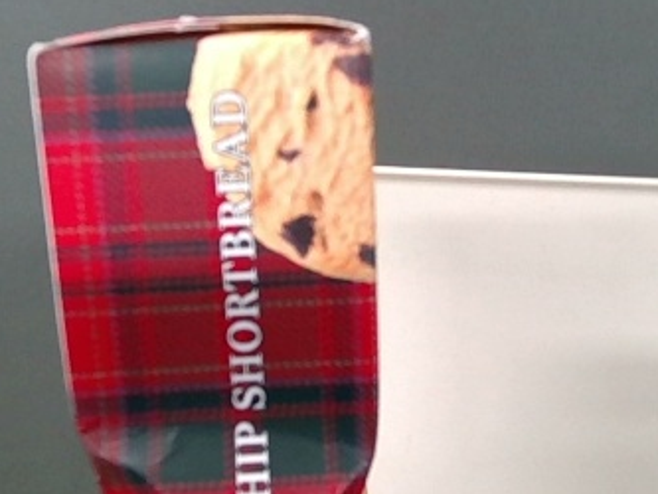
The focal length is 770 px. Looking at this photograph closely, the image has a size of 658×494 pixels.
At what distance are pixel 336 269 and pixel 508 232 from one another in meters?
0.316

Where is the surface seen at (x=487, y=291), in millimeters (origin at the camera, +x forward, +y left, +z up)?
(397, -81, -23)

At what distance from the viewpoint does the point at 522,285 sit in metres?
0.397

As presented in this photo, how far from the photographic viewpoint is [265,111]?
0.281 ft

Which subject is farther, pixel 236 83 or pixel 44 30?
pixel 44 30

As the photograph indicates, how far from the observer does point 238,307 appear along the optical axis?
90mm

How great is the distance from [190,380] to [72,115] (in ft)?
0.110

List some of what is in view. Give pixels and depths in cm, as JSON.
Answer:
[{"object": "red cookie box", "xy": [220, 332], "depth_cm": 9.0}, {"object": "tray", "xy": [631, 411], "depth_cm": 40.8}]

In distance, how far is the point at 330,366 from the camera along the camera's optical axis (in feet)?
0.303

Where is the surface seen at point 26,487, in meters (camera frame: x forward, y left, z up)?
(0.413, 0.163, -0.129)

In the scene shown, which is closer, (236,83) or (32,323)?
(236,83)

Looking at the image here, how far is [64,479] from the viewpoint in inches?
16.23

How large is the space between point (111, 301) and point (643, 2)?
0.362 metres

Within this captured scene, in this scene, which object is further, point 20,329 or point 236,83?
point 20,329

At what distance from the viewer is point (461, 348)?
40.2 cm

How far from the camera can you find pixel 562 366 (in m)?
0.404

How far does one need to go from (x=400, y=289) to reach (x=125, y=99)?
0.318 meters

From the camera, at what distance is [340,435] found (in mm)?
93
